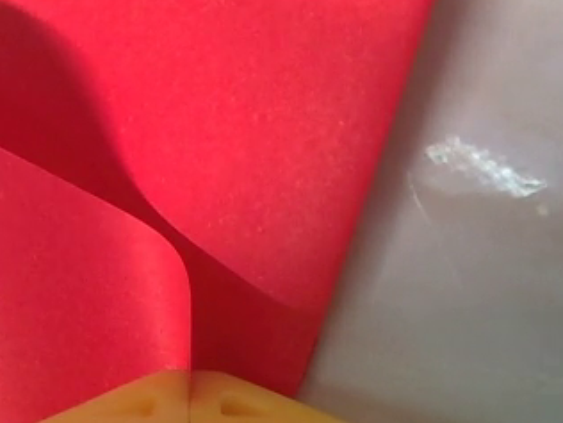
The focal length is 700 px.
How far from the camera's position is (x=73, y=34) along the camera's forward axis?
0.095 meters

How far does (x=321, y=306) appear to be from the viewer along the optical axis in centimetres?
8.7

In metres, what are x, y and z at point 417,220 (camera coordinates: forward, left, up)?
(0.085, -0.016, -0.001)

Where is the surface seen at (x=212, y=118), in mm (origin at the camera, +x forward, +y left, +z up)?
(88, 9, 12)

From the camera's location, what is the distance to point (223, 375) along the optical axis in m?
0.090

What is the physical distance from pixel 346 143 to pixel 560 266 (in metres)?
0.026

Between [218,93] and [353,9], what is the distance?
0.064 ft

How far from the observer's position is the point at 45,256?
9.6 centimetres

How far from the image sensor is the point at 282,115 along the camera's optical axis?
8.5cm

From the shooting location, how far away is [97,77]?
9.4 centimetres

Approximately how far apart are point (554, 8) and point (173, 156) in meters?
0.047

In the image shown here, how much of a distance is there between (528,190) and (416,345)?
22 mm

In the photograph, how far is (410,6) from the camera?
8.0cm

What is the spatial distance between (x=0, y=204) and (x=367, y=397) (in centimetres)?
5.7

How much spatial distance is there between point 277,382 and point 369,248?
0.020m

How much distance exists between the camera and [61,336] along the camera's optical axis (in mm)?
96

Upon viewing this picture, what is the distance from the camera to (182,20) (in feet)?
0.289

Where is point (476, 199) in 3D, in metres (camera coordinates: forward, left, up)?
(0.082, -0.022, 0.002)
